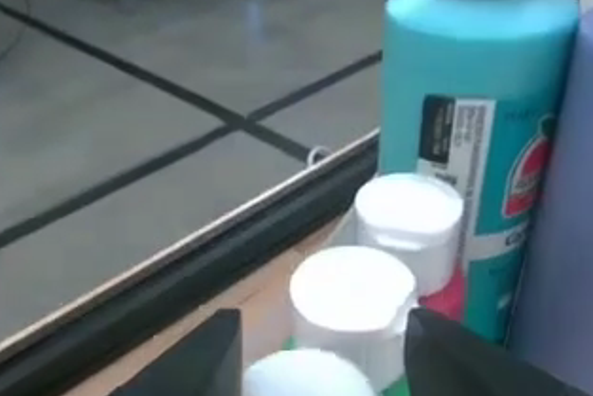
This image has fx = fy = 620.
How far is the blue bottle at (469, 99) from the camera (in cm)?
15.9
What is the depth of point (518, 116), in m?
0.16
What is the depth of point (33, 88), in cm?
259.4
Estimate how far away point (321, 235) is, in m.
0.31
